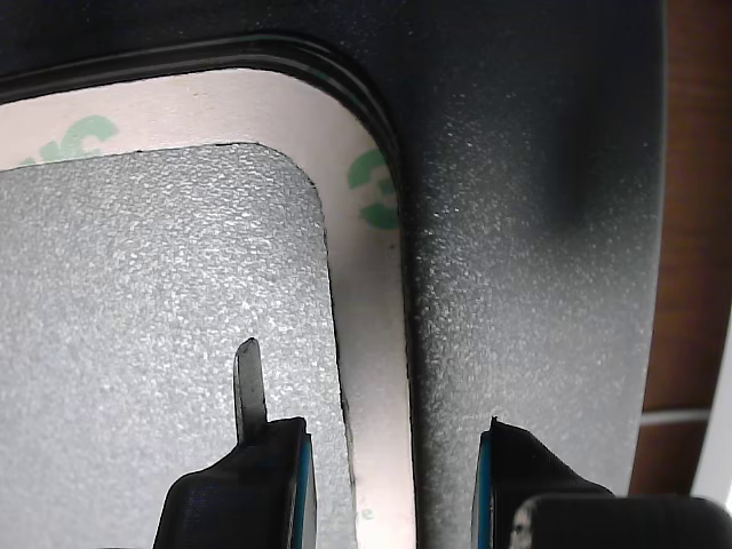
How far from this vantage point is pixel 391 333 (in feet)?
0.398

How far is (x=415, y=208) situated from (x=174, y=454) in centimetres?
8.1

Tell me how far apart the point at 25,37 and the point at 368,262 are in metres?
0.081

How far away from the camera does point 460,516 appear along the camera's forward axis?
0.181 metres

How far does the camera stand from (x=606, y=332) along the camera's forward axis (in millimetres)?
157

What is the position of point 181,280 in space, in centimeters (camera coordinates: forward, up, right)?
(15.3, 0.2, -3.9)

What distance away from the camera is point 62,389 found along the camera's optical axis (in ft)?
0.545

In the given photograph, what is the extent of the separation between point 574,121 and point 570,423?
6.8 centimetres

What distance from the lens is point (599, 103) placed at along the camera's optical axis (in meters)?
0.135

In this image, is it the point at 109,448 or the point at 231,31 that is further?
the point at 109,448

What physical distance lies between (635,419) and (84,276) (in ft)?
0.407

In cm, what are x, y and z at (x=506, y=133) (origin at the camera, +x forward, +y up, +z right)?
(13.9, 2.9, 2.3)

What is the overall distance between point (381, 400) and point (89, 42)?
8.3 cm

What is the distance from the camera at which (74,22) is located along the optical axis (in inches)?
5.01

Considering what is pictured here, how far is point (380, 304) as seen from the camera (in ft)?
0.390

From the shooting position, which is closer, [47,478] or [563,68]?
[563,68]

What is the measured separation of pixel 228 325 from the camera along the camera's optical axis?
15.8 centimetres

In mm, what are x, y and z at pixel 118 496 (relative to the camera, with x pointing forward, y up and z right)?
(181, -51, -65)

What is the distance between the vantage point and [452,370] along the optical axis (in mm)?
162

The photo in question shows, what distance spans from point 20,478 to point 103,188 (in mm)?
87

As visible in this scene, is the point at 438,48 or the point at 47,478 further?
the point at 47,478
